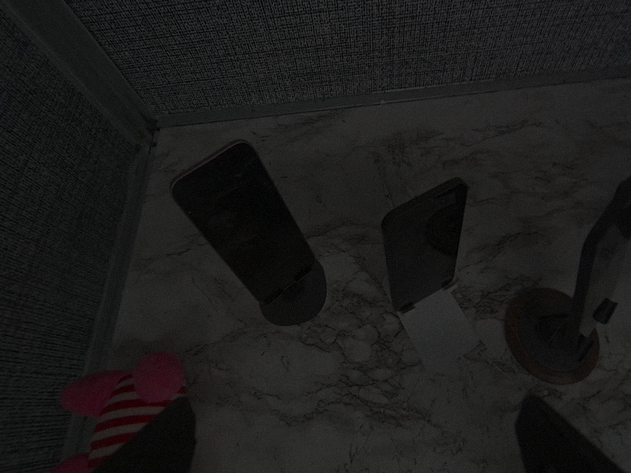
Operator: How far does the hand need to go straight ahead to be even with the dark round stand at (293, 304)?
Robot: Looks like 25.0 cm.
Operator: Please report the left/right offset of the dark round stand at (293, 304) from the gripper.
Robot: Roughly 6.7 cm to the left for the dark round stand at (293, 304).
